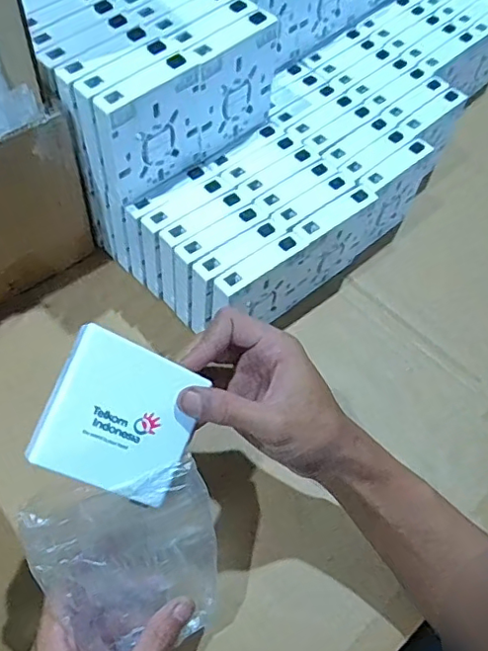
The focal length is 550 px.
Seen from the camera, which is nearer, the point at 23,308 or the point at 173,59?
the point at 173,59

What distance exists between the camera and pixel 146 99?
42.4 cm

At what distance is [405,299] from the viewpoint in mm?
553

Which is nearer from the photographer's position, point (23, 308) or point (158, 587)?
point (158, 587)

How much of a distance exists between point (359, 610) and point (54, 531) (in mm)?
226

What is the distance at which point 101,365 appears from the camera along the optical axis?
1.031ft

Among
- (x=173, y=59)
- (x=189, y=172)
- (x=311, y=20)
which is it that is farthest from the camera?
(x=311, y=20)

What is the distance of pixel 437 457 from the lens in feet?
1.50

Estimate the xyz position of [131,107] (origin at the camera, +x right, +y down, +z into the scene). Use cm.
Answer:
(-8.1, -15.2, 41.8)

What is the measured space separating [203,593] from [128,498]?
3.34 inches

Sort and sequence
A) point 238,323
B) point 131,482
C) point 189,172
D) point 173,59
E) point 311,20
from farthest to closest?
point 311,20 → point 189,172 → point 173,59 → point 238,323 → point 131,482

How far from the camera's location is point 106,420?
0.31 meters

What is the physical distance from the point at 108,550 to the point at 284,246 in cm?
27.3

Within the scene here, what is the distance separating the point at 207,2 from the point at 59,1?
117mm

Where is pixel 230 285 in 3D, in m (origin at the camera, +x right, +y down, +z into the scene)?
(-0.011, -0.028, 0.437)

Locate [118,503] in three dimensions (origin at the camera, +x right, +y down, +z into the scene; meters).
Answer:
(-0.075, 0.106, 0.313)

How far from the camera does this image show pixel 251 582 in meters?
0.38

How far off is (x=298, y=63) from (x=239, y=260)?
261 mm

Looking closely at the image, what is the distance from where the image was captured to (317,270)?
51.9 centimetres

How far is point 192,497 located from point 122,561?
0.06 metres

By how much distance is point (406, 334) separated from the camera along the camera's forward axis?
1.742 feet

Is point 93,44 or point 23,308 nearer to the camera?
point 93,44

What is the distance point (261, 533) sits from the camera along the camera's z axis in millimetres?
406
